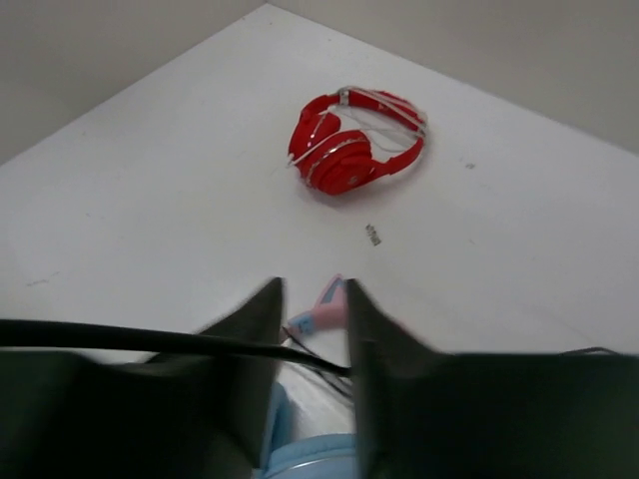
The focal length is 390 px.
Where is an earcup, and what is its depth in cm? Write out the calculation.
Location: (314, 129)
Edges: (289, 143), (333, 115)
Size in the image = √((333 - 289)² + (143 - 115)²) = 52 px
True size ≈ 6.6 cm
Distance from the camera = focal length · true size / size in the image = 390 · 6.6 / 52 = 49.5 cm
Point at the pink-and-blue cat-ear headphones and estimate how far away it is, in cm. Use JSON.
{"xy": [320, 456], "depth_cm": 28.5}
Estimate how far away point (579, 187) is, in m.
0.482
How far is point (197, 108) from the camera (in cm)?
64.4
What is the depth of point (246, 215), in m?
0.511
